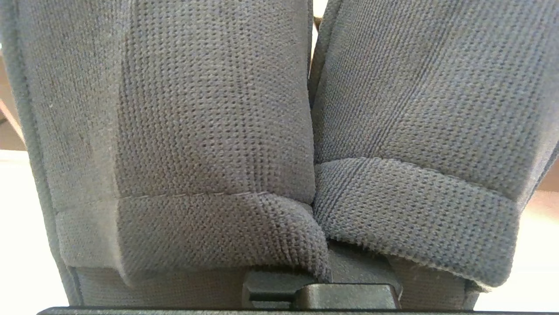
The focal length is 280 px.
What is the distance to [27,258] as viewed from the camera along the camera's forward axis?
0.704m

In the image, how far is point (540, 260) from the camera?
85.0 cm

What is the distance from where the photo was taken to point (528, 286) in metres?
0.785

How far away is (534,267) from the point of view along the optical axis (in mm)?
831

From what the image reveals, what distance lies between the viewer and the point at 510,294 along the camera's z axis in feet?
2.506

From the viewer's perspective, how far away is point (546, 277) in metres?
0.812

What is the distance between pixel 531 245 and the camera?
34.79 inches

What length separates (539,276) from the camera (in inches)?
31.97
